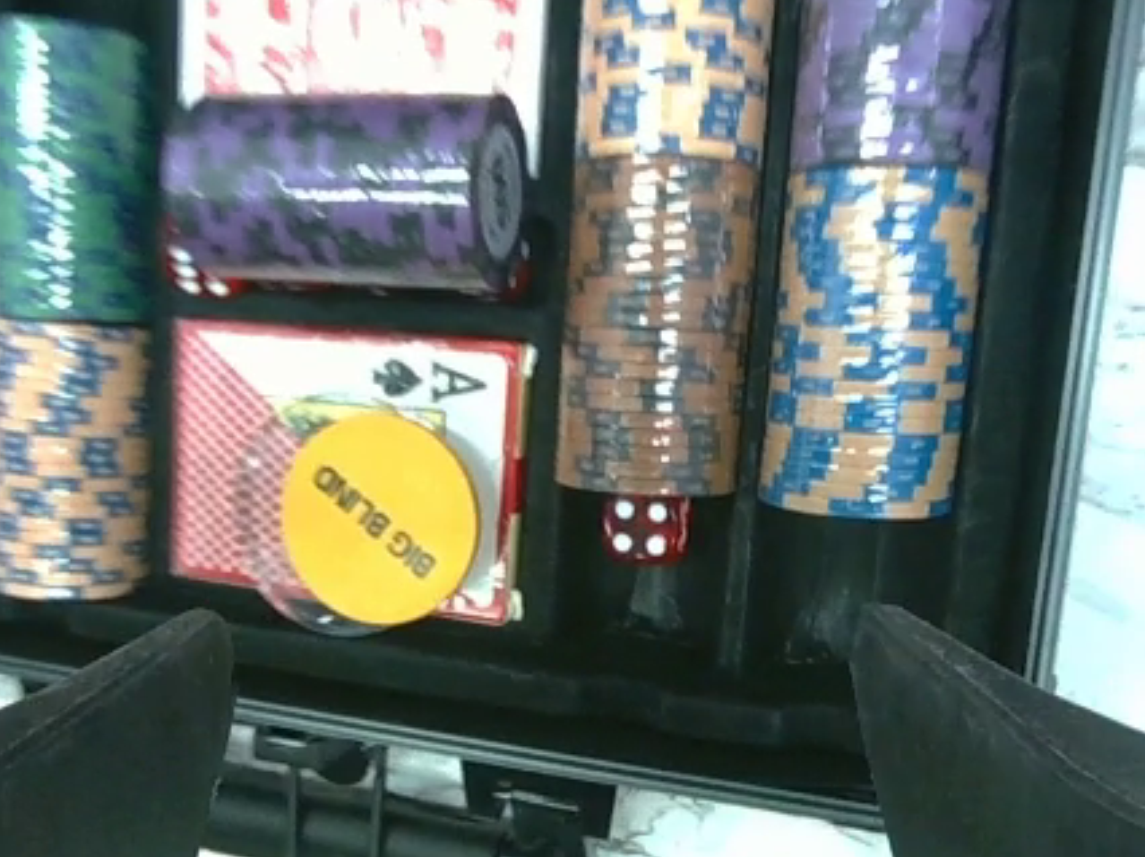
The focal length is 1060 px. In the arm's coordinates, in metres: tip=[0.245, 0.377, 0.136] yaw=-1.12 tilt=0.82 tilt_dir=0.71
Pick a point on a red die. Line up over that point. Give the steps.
Red die: at (643, 525)
Going straight down, the gripper lands at: (671, 551)
Gap right in the picture ≈ -0.006 m
Gap up in the picture ≈ 0.005 m
Picture right, in the arm's axes = (cos(yaw), sin(yaw)) = (cos(-1.12), sin(-1.12)) = (0.436, -0.900)
Picture up, in the arm's axes = (-sin(yaw), cos(yaw)) = (0.900, 0.436)
Move = gap right · picture right + gap up · picture up = -0.006 · (0.436, -0.900) + 0.005 · (0.900, 0.436) = (0.002, 0.008) m
Target = tip + move = (0.245, 0.377) + (0.002, 0.008) = (0.247, 0.385) m
Length of the move = √(0.002² + 0.008²) = 0.008 m
Lined up before the move (within 0.02 m)? 0.008 < 0.02, so yes
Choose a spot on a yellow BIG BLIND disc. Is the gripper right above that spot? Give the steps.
Yellow BIG BLIND disc: at (380, 506)
Going straight down, the gripper lands at: (671, 551)
Gap right in the picture ≈ -0.062 m
Gap up in the picture ≈ 0.011 m
Picture right, in the arm's axes = (cos(yaw), sin(yaw)) = (cos(-1.12), sin(-1.12)) = (0.436, -0.900)
Picture up, in the arm's axes = (-sin(yaw), cos(yaw)) = (0.900, 0.436)
Move = gap right · picture right + gap up · picture up = -0.062 · (0.436, -0.900) + 0.011 · (0.900, 0.436) = (-0.017, 0.061) m
Target = tip + move = (0.245, 0.377) + (-0.017, 0.061) = (0.228, 0.438) m
Length of the move = √((-0.017)² + 0.061²) = 0.063 m
Lined up (within 0.02 m)? 0.063 ≥ 0.02, so no
